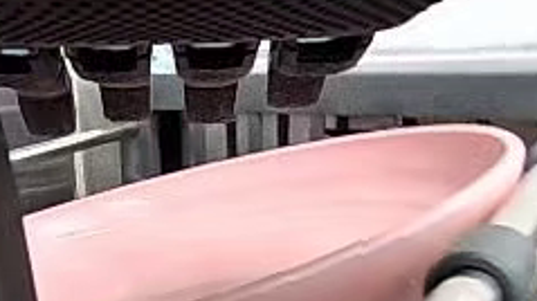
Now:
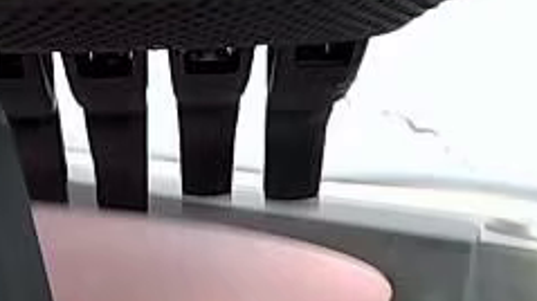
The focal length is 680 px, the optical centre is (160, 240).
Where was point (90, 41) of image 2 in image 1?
on the gripper
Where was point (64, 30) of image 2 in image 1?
on the gripper
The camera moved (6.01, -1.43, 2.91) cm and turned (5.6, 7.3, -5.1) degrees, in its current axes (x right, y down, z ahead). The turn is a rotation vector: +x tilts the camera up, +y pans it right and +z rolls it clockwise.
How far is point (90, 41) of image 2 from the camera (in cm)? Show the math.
Match in image 1: it moves with the camera, so can't triangulate
Estimated depth ≈ 8.5 cm
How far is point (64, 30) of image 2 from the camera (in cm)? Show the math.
Match in image 1: it moves with the camera, so can't triangulate
Estimated depth ≈ 7.9 cm
